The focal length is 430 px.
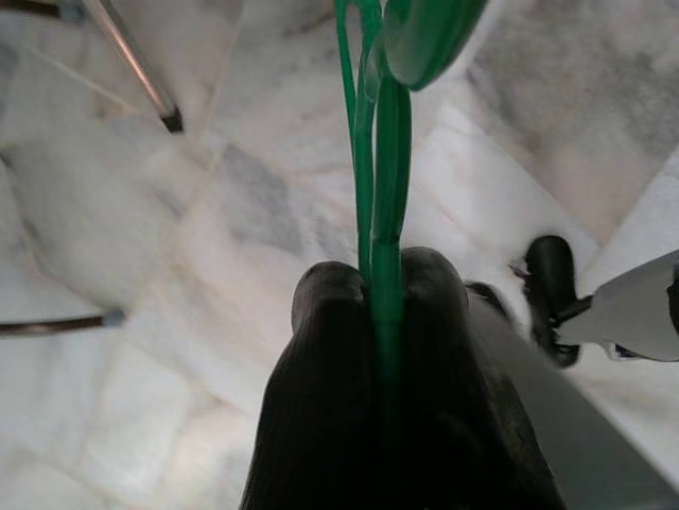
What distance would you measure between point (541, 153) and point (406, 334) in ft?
2.023

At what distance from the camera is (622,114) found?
592mm

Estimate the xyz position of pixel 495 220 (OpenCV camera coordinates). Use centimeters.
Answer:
(21.6, -4.5, 61.4)

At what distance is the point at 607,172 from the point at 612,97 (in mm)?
103

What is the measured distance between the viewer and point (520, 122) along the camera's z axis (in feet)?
1.968

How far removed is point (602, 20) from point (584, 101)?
0.352 ft

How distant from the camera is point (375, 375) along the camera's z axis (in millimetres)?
65

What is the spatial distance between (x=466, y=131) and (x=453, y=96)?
52 mm

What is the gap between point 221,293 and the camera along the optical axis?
65.5cm

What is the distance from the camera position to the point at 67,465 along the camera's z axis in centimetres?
69.8

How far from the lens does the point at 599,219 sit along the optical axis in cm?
60.8

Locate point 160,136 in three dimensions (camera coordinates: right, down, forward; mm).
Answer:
(-271, -169, 627)

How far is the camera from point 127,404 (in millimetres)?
683

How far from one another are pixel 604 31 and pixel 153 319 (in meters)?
0.773

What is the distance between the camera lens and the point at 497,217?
0.614 meters

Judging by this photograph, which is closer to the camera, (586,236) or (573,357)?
(573,357)

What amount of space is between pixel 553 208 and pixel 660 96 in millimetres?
207

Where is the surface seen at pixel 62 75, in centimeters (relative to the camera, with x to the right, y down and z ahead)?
(-41.0, -25.4, 61.5)

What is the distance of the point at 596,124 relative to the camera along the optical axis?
59.5 centimetres
